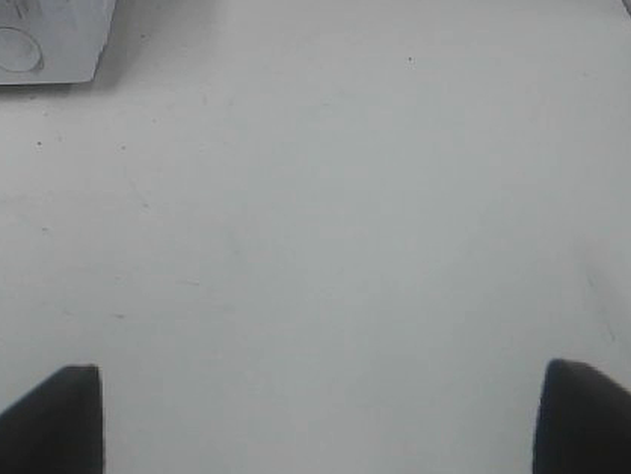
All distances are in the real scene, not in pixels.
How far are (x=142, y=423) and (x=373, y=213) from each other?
181 mm

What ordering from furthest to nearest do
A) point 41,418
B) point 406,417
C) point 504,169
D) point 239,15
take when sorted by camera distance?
point 239,15, point 504,169, point 406,417, point 41,418

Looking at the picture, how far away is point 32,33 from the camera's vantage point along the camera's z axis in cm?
48.3

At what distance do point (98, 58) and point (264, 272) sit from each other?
0.785 feet

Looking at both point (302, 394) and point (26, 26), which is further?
point (26, 26)

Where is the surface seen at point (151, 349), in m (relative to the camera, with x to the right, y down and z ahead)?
(-0.086, 0.059, 0.400)

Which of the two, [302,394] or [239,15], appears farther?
[239,15]

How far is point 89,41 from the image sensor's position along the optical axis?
1.651ft

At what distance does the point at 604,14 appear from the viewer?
1.933 feet

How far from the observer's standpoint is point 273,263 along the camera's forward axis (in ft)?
1.428

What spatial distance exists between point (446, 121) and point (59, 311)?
0.275m

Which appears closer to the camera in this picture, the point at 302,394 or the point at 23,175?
the point at 302,394

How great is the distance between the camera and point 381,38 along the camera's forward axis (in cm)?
57.3

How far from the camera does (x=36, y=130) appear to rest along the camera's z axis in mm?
511

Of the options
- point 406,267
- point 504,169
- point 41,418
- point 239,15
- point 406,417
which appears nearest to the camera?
point 41,418

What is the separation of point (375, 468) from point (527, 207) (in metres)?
0.193

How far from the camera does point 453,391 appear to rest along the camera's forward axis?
1.250ft

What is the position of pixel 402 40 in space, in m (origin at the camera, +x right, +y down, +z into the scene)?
(0.066, -0.150, 0.572)

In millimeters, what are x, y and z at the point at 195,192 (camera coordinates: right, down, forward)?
(-75, -28, 472)

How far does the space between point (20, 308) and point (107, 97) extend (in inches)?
7.05

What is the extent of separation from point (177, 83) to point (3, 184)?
0.455 ft

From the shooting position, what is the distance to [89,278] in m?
0.430

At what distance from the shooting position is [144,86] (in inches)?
21.24
